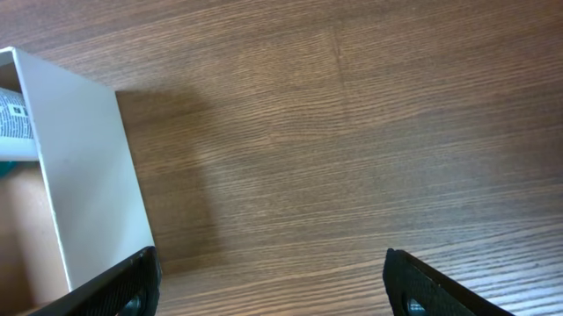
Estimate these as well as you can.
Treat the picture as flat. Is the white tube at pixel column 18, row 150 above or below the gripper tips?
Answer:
In the picture, the white tube at pixel column 18, row 150 is above the gripper tips.
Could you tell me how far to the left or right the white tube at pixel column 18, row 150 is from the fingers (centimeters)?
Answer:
Looks like 18 centimeters left.
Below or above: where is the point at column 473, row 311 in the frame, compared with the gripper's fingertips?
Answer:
In the frame, the point at column 473, row 311 is below the gripper's fingertips.
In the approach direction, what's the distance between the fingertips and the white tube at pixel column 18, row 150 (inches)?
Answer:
Around 4 inches forward.
